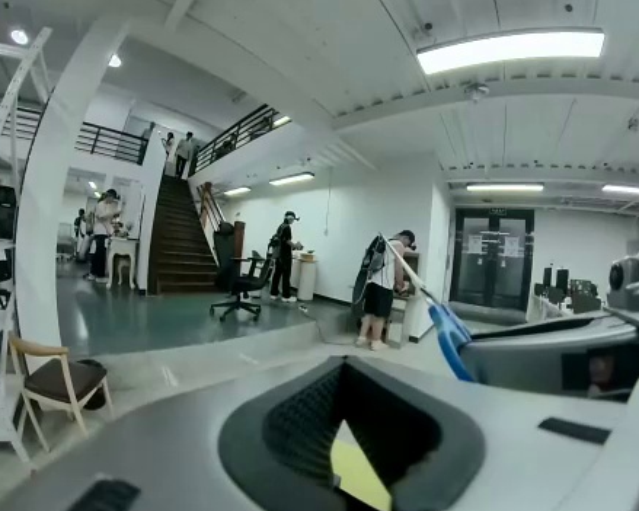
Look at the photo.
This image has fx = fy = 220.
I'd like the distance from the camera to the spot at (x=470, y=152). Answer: Its depth is about 2452 millimetres.
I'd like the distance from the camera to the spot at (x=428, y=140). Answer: Its depth is about 2460 millimetres.
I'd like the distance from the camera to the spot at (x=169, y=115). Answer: Its depth is about 4872 millimetres.
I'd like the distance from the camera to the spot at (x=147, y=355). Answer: Its depth is about 1318 millimetres.
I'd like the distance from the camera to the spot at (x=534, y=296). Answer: Its depth is about 3254 millimetres.
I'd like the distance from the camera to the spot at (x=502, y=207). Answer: Its depth is about 3858 millimetres.
